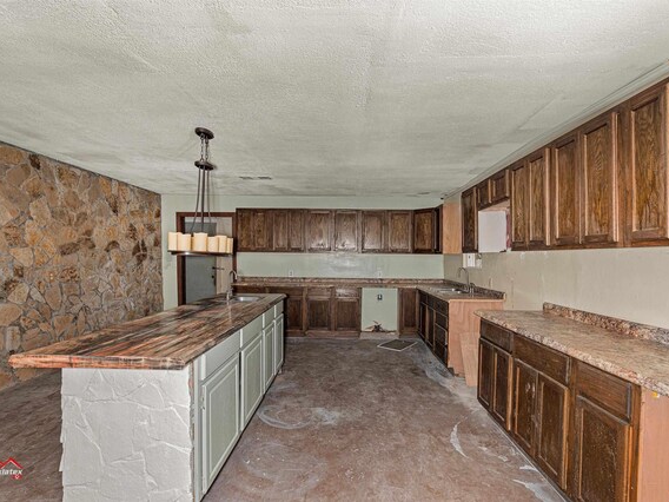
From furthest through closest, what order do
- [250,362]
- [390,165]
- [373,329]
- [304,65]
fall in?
[373,329]
[390,165]
[250,362]
[304,65]

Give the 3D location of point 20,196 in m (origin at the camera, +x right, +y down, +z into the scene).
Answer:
(-3.17, -0.55, 3.54)

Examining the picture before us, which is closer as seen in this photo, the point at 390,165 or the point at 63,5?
the point at 63,5

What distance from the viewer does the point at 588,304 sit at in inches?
101

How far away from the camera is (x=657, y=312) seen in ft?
6.54

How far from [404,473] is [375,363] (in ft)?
7.09

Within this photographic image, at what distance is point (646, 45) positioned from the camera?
1.68 metres

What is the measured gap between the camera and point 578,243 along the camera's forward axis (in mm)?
2266

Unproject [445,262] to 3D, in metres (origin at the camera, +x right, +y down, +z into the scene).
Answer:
(1.92, 0.19, 5.99)

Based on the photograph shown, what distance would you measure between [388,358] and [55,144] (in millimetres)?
4362

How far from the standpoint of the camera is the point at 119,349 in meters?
1.79

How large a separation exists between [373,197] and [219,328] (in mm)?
4294

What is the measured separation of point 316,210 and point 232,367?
389cm

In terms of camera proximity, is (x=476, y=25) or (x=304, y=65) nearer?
(x=476, y=25)

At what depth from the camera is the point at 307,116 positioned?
2.58 meters

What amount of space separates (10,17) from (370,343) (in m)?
4.97

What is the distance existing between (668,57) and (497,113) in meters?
0.92

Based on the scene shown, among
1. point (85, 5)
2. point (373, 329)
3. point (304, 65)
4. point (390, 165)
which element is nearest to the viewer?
point (85, 5)

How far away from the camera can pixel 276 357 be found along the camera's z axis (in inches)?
143

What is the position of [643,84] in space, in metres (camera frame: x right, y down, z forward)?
(1.83, -0.98, 2.04)

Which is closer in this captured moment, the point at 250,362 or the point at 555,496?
the point at 555,496

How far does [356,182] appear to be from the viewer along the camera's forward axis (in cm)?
486

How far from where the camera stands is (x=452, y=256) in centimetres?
564
